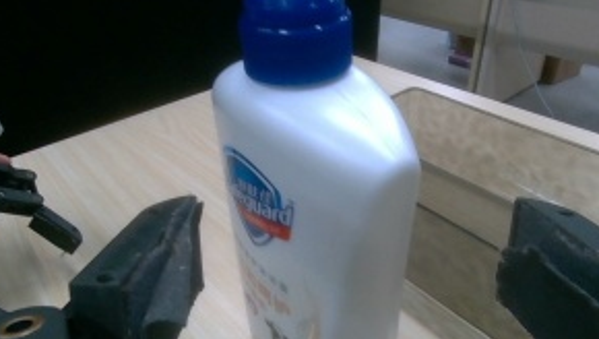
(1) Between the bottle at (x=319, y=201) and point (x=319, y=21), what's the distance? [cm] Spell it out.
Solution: Five centimetres
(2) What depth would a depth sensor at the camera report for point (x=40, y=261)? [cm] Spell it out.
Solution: Thirty-eight centimetres
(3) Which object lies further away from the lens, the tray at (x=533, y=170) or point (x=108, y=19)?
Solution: Point (x=108, y=19)
